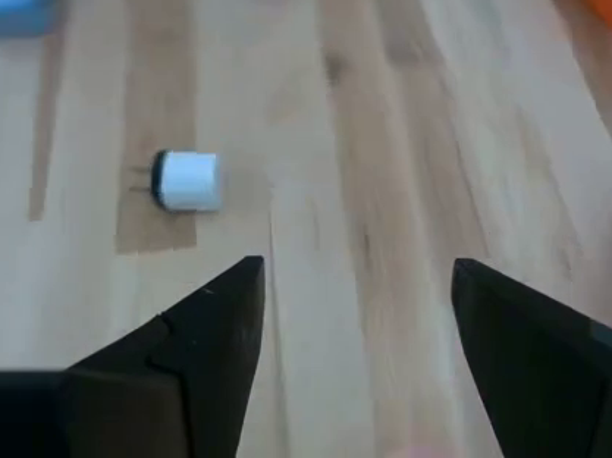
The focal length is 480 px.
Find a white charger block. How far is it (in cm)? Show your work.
Position in the image: (185, 187)
Opposite edges: (154, 181), (219, 181)
Apparent size = 219 - 154 = 65 px
Physical size ≈ 3.4 cm
Depth = focal length * physical size / apparent size = 480 * 3.4 / 65 = 25.1 cm
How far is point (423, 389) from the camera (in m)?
0.24
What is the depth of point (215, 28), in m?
0.34
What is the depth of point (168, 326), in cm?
7.1
